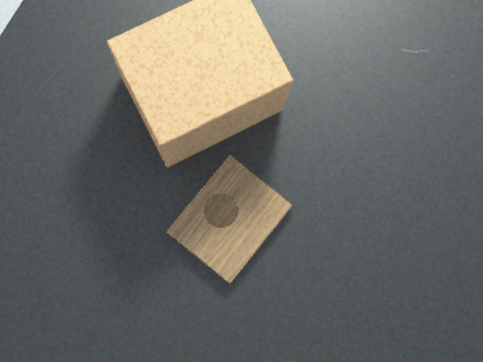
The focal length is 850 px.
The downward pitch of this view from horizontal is 82°.
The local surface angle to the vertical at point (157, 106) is 90°.
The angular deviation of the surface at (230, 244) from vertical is 90°.
